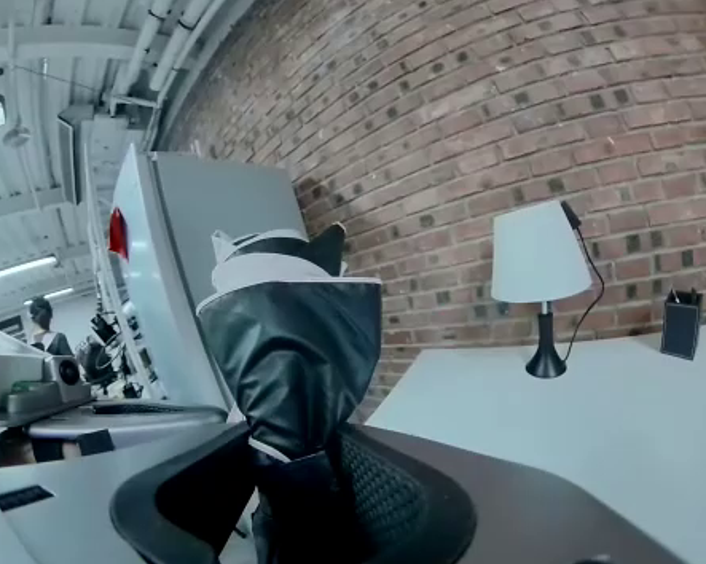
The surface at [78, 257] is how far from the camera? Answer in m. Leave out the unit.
2.320
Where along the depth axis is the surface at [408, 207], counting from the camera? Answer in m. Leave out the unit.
0.726
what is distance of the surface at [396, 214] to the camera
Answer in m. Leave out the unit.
0.750
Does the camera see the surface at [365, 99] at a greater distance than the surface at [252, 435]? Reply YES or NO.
YES
